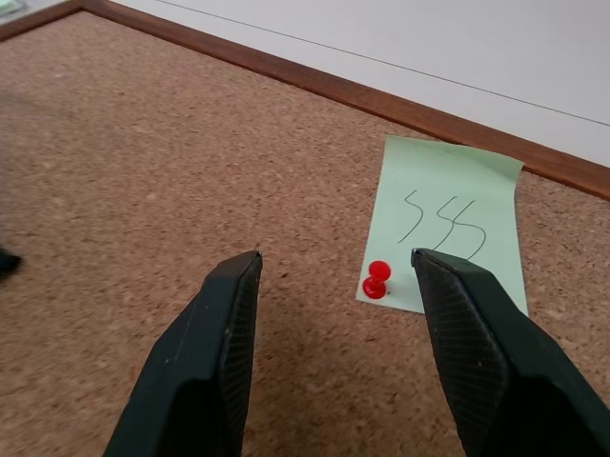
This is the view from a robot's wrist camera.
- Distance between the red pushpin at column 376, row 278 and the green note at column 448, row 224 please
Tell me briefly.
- Just about 1.7 inches.
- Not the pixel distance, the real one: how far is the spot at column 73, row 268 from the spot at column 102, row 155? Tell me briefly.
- About 2.3 inches.
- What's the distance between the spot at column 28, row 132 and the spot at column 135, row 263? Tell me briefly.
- It comes to 4.0 inches.
